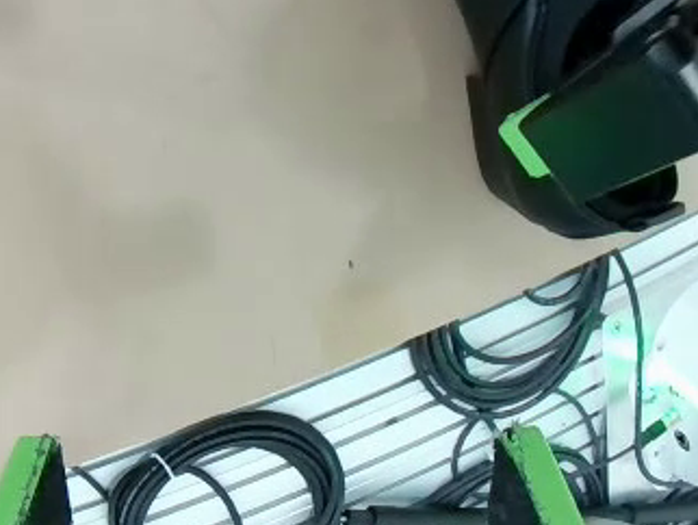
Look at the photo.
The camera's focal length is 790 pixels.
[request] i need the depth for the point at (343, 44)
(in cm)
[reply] 34.2 cm from the camera.
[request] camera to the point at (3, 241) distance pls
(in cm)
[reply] It's 31.1 cm away.
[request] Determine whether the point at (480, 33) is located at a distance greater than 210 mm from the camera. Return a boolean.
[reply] True
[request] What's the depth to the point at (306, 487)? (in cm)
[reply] Somewhere near 58.4 cm.
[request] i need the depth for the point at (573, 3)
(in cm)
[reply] It's 27.6 cm away.
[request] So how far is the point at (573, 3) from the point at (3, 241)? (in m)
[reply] Approximately 0.251 m.
